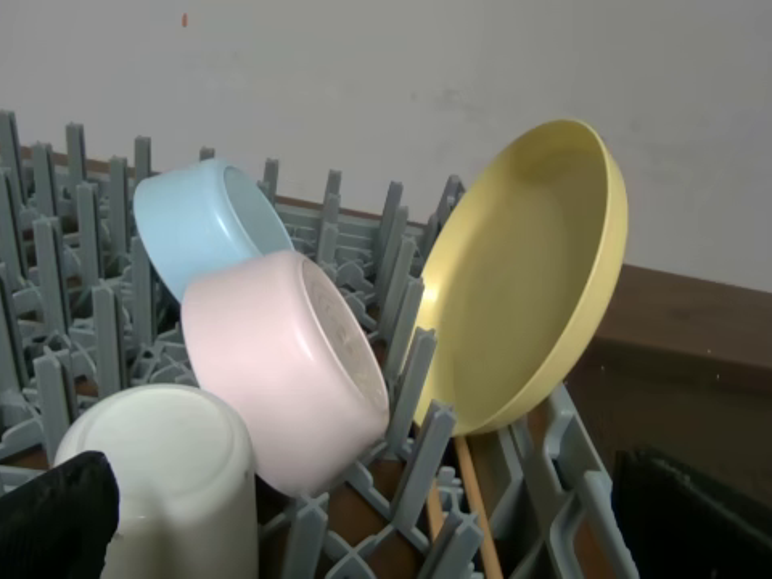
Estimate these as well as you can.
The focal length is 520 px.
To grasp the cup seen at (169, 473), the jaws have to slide left.
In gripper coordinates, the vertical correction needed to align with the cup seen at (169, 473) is 4.3 cm down.
